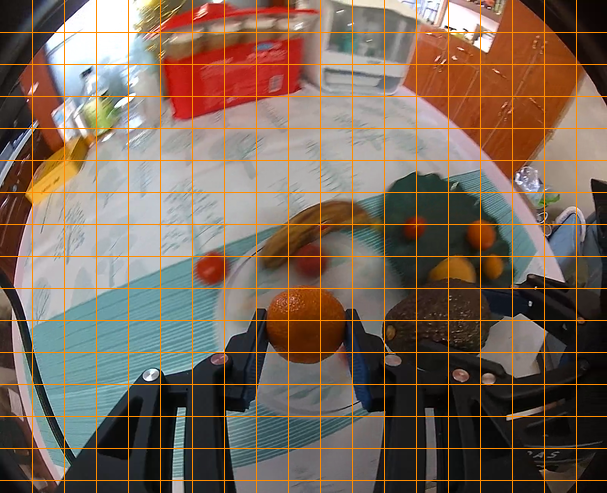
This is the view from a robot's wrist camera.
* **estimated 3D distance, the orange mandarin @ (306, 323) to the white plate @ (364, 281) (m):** 0.166
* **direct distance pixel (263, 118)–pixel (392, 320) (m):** 0.413
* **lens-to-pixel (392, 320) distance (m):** 0.131
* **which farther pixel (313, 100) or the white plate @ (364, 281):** pixel (313, 100)
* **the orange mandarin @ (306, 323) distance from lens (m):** 0.101
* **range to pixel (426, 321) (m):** 0.112
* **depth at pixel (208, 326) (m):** 0.215
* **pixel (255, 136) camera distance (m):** 0.352
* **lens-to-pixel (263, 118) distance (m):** 0.382
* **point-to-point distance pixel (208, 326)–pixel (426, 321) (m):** 0.195
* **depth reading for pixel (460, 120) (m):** 1.354
